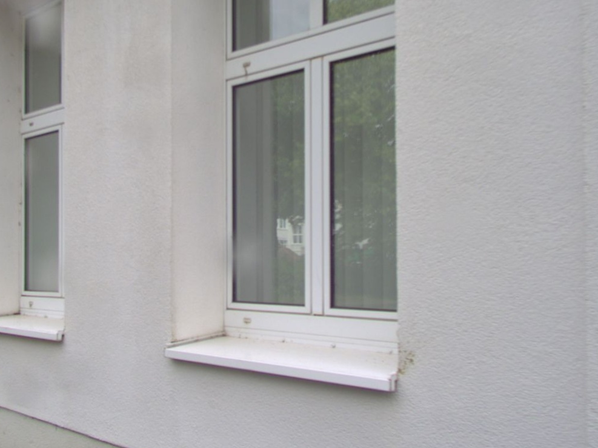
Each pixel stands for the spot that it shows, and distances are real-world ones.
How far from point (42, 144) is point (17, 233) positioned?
670mm

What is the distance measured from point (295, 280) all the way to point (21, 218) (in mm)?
2167

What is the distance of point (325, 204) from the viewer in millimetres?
2956

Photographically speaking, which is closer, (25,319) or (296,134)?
(296,134)

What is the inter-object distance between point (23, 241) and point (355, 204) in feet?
8.12

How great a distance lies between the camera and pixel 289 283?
3.48m

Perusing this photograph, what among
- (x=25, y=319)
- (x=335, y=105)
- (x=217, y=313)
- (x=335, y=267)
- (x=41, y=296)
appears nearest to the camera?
(x=335, y=267)

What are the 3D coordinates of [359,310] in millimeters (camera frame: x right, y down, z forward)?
(275, 388, 2844)

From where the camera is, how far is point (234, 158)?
10.3ft

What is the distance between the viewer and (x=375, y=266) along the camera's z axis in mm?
2976

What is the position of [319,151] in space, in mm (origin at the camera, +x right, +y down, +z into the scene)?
(91, -325, 2840)

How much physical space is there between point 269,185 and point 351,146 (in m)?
0.49

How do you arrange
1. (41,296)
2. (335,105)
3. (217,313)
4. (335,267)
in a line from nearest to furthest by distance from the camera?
(335,267) < (217,313) < (335,105) < (41,296)

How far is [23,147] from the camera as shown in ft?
13.8

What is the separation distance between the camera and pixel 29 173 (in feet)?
13.9

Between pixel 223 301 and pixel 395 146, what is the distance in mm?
1145

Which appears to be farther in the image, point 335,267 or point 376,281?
point 376,281

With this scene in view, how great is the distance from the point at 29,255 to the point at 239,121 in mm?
2089

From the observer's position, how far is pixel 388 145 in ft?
10.4

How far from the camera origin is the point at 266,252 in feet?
11.1

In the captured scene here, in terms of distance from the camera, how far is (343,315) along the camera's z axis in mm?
2756

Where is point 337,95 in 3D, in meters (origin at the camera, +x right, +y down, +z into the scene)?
(0.17, -0.55, 2.78)

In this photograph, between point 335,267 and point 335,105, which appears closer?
point 335,267
